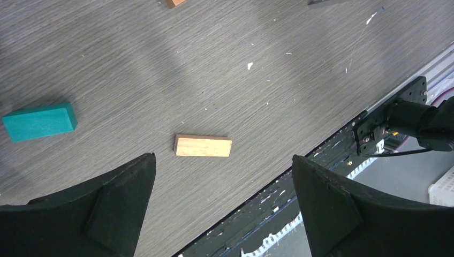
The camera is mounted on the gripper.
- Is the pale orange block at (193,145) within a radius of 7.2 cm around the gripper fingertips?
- no
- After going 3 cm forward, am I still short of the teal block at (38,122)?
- yes
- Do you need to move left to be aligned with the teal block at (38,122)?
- yes
